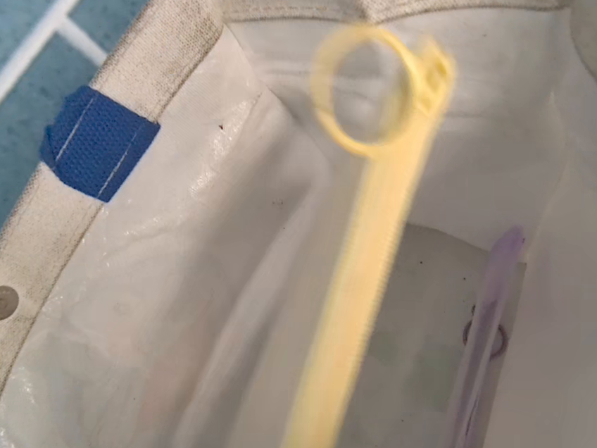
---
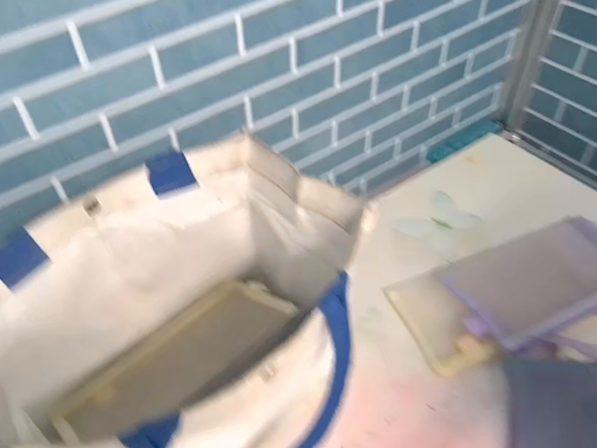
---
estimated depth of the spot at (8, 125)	15.4 in
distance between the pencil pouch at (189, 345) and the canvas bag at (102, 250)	5.4 in
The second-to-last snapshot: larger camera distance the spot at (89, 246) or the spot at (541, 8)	The spot at (89, 246)
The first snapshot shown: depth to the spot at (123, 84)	7.0 in
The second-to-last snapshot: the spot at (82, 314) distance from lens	7.5 in
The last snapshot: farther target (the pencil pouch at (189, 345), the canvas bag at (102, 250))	The pencil pouch
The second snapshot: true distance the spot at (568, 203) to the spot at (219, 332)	20.3 in
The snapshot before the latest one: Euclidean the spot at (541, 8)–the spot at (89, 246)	6.9 in
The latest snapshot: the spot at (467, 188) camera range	28.2 in
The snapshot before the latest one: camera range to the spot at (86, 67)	7.5 in
